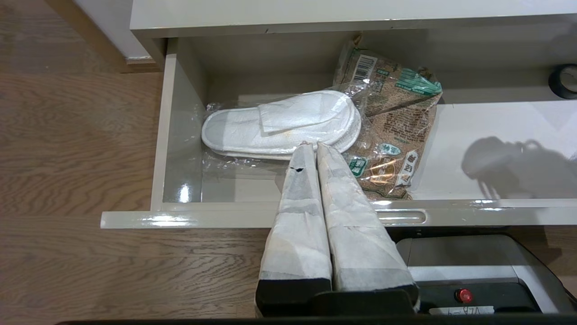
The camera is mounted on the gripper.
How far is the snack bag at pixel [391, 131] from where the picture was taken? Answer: 0.502 m
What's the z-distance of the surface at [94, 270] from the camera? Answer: 0.921 m
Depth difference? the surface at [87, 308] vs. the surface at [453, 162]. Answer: 0.392 m
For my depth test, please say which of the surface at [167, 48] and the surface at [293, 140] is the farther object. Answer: The surface at [293, 140]
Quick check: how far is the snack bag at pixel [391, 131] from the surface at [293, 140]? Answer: 0.171 m
